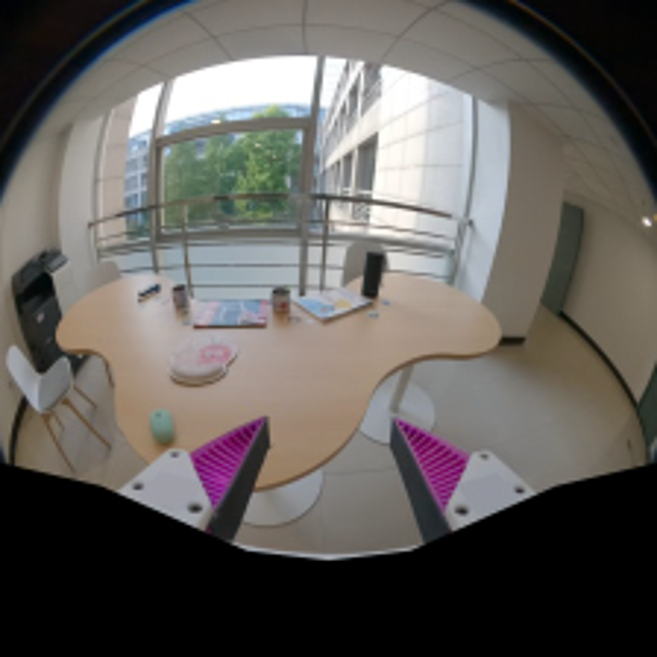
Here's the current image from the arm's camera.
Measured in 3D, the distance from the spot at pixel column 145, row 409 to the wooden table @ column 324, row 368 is 1.7 feet.
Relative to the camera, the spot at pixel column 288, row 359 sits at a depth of 2.5 feet.
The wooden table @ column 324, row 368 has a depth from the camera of 2.4 feet.
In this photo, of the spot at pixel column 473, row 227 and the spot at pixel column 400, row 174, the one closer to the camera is the spot at pixel column 473, row 227.
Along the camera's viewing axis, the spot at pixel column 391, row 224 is 7.4 feet out.
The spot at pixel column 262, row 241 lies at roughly 7.2 feet from the camera.
